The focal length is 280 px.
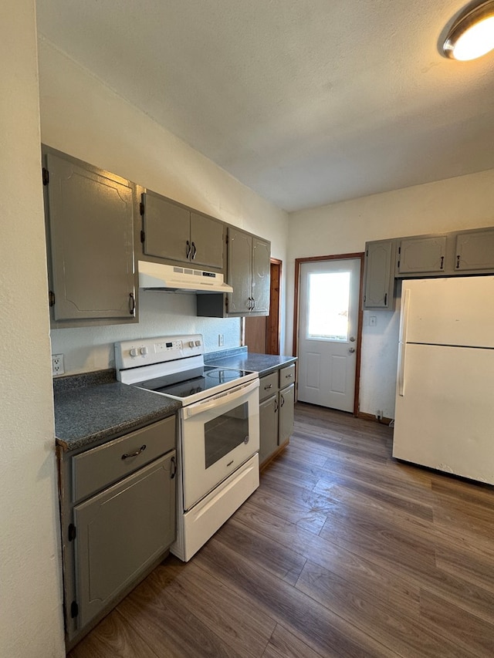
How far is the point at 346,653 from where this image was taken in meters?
1.17

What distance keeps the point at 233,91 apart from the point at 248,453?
2465 millimetres

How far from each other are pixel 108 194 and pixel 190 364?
133 cm

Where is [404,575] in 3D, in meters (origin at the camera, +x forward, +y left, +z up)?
(1.51, -0.87, -1.35)

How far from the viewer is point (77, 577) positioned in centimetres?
111

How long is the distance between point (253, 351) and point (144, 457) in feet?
7.77

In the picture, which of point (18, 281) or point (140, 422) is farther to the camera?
point (140, 422)

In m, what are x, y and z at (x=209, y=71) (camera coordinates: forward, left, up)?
(1.60, 0.22, 1.50)

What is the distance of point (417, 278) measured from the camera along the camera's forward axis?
294 centimetres

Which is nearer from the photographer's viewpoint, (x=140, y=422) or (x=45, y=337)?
(x=45, y=337)

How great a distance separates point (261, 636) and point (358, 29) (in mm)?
2887

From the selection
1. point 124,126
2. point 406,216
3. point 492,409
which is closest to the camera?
point 124,126

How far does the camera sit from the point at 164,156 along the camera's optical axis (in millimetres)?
2160

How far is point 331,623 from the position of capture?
1.28 m

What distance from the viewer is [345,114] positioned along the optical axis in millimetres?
1936

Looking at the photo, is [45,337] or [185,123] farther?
[185,123]

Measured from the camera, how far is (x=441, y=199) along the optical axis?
2.97 metres

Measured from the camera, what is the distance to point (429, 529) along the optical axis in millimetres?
1840

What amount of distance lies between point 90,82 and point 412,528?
3.49m

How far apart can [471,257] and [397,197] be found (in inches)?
43.3

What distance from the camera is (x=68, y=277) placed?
4.33 ft

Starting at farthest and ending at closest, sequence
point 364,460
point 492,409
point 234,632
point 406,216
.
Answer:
point 406,216, point 364,460, point 492,409, point 234,632

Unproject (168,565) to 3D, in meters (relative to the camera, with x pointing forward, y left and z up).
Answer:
(1.56, 0.44, -1.34)
